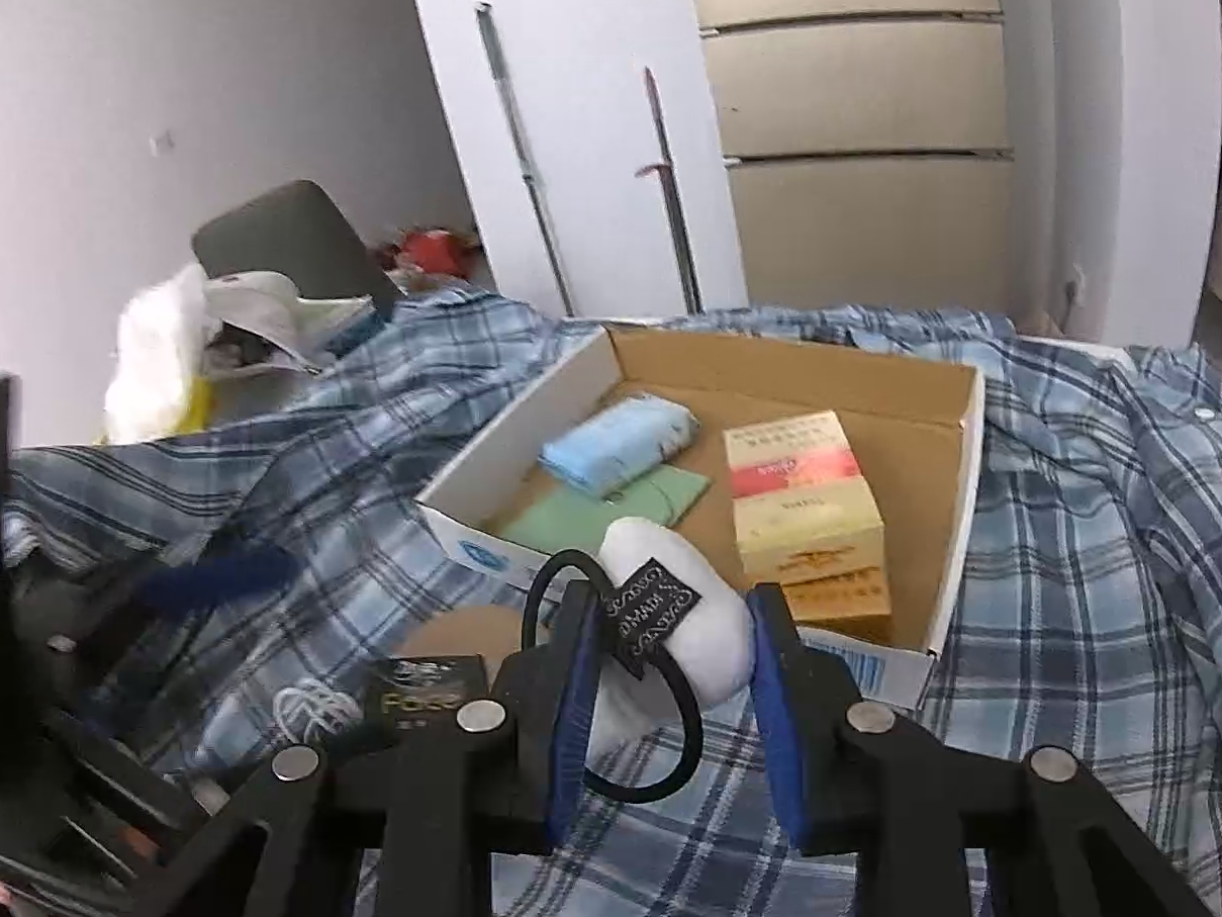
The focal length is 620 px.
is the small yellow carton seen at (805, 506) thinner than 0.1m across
yes
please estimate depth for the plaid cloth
0.201m
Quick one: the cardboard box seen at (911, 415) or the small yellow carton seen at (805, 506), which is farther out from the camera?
the cardboard box
